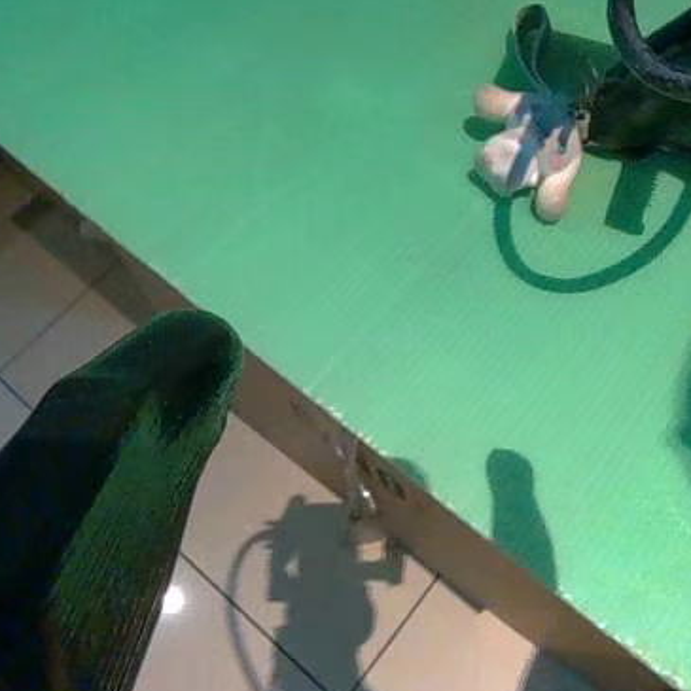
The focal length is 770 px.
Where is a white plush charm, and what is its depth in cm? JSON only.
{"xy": [534, 152], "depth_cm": 26.3}
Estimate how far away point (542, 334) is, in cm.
24.1
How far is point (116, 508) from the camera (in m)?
0.069
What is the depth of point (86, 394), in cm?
7.8
